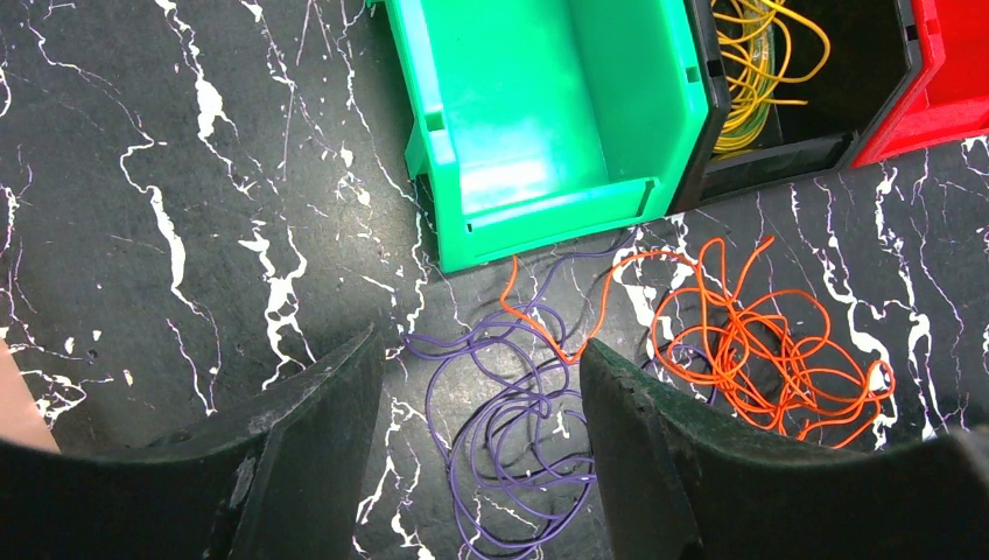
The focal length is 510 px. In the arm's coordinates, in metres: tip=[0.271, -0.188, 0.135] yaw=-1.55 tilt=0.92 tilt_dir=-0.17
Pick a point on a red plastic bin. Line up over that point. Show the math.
Red plastic bin: at (939, 116)
Going straight down, the gripper lands at: (427, 323)
Gap right in the image ≈ 0.284 m
Gap up in the image ≈ 0.116 m
Image right, in the arm's axes = (cos(yaw), sin(yaw)) = (cos(-1.55), sin(-1.55)) = (0.021, -1.000)
Image up, in the arm's axes = (-sin(yaw), cos(yaw)) = (1.000, 0.021)
Move = gap right × image right + gap up × image up = 0.284 × (0.021, -1.000) + 0.116 × (1.000, 0.021) = (0.122, -0.282) m
Target = tip + move = (0.271, -0.188) + (0.122, -0.282) = (0.393, -0.470) m
Distance to move = √(0.122² + (-0.282)²) = 0.307 m
Lined up already (within 0.02 m)? 0.307 ≥ 0.02, so no
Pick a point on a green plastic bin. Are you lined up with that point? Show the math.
Green plastic bin: at (558, 98)
Going straight down, the gripper lands at: (427, 323)
Gap right in the image ≈ 0.072 m
Gap up in the image ≈ 0.124 m
Image right, in the arm's axes = (cos(yaw), sin(yaw)) = (cos(-1.55), sin(-1.55)) = (0.021, -1.000)
Image up, in the arm's axes = (-sin(yaw), cos(yaw)) = (1.000, 0.021)
Move = gap right × image right + gap up × image up = 0.072 × (0.021, -1.000) + 0.124 × (1.000, 0.021) = (0.126, -0.069) m
Target = tip + move = (0.271, -0.188) + (0.126, -0.069) = (0.397, -0.257) m
Distance to move = √(0.126² + (-0.069)²) = 0.144 m
Lined up (within 0.02 m)? 0.144 ≥ 0.02, so no
